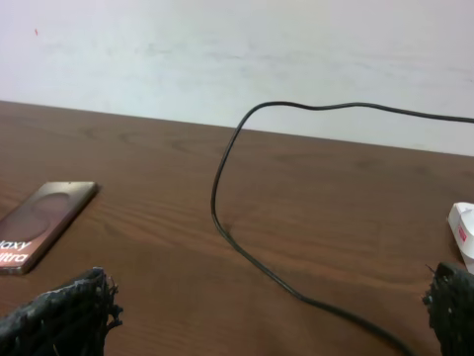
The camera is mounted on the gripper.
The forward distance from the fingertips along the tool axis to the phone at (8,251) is 19.0 cm.
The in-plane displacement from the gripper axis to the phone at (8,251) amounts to 26.3 cm left and 13.4 cm down.
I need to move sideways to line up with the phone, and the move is 26.3 cm left.
